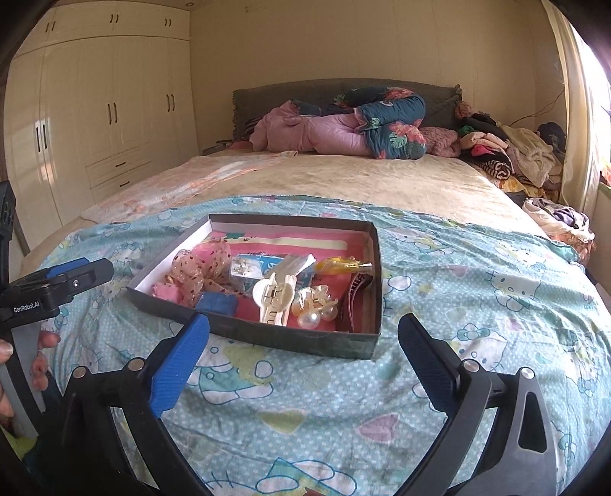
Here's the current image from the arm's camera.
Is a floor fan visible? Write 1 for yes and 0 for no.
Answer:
0
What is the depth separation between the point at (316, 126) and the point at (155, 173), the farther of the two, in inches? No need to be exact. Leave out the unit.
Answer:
37
